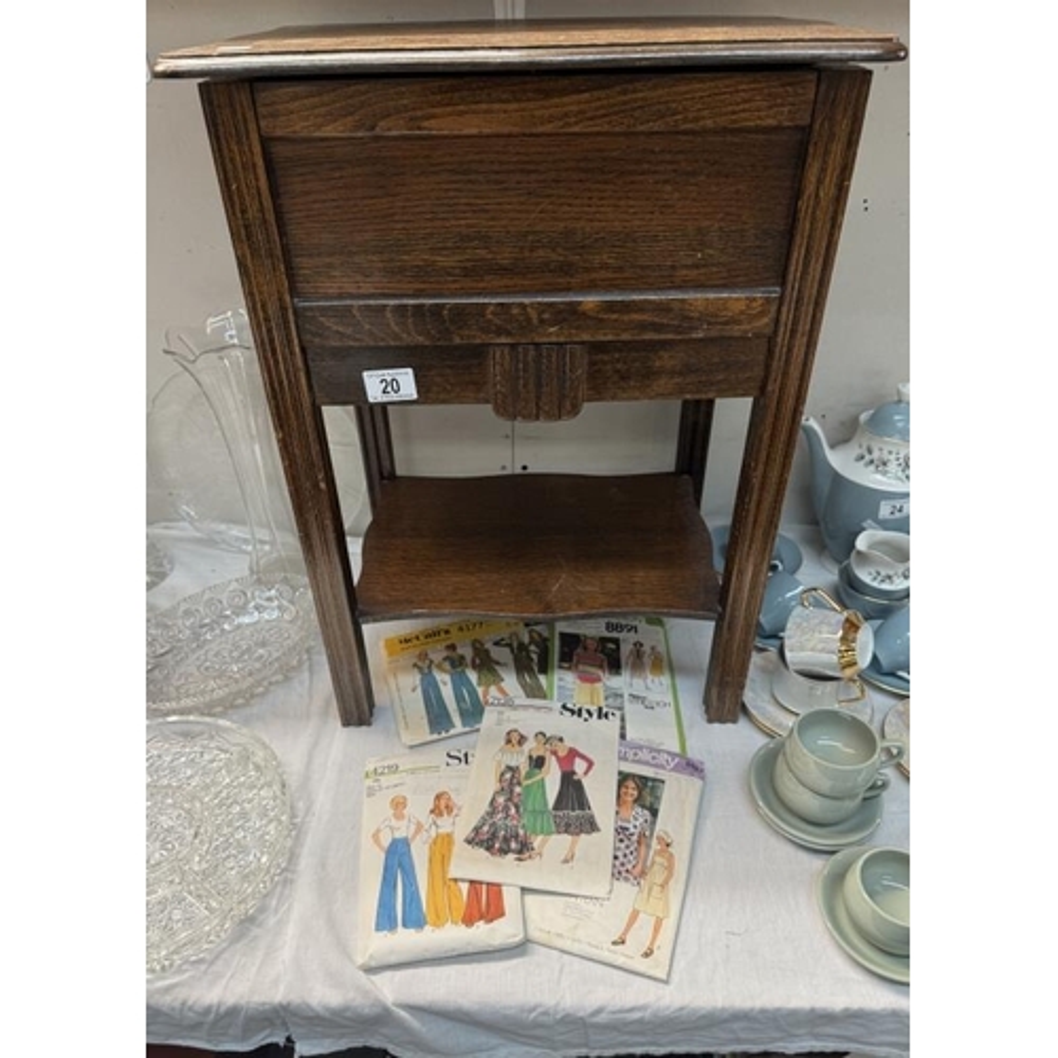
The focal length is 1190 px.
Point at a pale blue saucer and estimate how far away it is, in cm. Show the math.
Position in the image: (847, 925)
Endpoints: (824, 868), (898, 982)
Size in the image = √((898 − 824)² + (982 − 868)²) = 136 px
True size ≈ 10.3 cm
Depth = focal length × true size / size in the image = 1190 × 10.3 / 136 = 90.1 cm
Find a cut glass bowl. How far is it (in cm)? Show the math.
Position in the image: (208, 834)
Endpoints: (189, 959), (225, 720)
Size in the image = √((225 − 189)² + (959 − 720)²) = 242 px
True size ≈ 20.1 cm
Depth = focal length × true size / size in the image = 1190 × 20.1 / 242 = 98.8 cm
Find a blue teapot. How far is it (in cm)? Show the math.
Position in the image: (864, 477)
Endpoints: (834, 559), (902, 384)
Size in the image = √((902 − 834)² + (559 − 384)²) = 188 px
True size ≈ 18.1 cm
Depth = focal length × true size / size in the image = 1190 × 18.1 / 188 = 114.6 cm
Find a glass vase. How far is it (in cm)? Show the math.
Position in the image: (244, 434)
Endpoints: (208, 320), (286, 576)
Size in the image = √((286 − 208)² + (576 − 320)²) = 268 px
True size ≈ 25.2 cm
Depth = focal length × true size / size in the image = 1190 × 25.2 / 268 = 111.9 cm
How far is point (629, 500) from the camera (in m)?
1.133
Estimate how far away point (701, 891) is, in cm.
94.1
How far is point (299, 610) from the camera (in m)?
1.184
